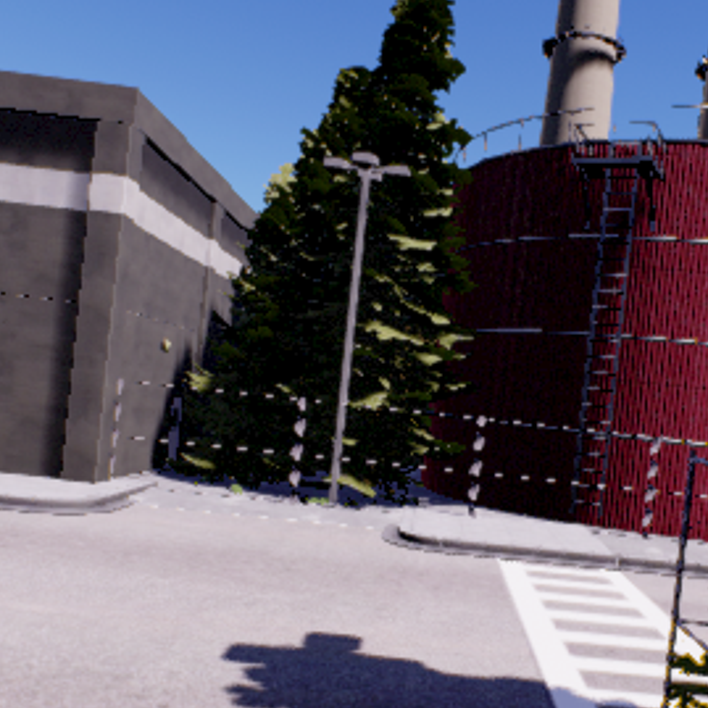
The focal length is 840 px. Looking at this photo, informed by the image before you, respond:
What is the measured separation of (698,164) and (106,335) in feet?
59.5

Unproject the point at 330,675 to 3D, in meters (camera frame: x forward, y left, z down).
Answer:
(10.28, 0.25, 3.99)

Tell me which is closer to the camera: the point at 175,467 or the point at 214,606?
the point at 214,606

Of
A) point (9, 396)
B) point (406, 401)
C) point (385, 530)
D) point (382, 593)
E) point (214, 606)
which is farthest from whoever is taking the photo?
point (406, 401)

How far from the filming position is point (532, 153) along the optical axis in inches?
1119

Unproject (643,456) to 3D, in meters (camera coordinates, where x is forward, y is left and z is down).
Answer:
(24.96, -9.04, 3.21)

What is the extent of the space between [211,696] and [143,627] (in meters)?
2.76

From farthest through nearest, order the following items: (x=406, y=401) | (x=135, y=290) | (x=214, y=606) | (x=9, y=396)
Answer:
(x=406, y=401) > (x=135, y=290) > (x=9, y=396) > (x=214, y=606)

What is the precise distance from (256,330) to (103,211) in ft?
20.0

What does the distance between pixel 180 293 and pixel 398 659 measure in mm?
21832

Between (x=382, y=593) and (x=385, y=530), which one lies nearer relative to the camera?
(x=382, y=593)

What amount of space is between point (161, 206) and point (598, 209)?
1390cm

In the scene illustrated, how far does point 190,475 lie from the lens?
1128 inches

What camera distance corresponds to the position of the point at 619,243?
25591 mm

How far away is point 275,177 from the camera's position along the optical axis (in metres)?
30.2

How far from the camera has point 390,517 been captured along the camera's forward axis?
23.8 metres

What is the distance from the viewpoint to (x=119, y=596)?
13403 mm

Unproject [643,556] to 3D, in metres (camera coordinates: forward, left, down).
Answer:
(19.40, -7.08, 4.95)

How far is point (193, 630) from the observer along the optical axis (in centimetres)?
1183

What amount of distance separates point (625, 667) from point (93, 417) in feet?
56.7

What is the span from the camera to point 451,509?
26689 millimetres

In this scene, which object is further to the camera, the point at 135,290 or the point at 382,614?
the point at 135,290

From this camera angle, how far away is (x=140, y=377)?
91.2 feet
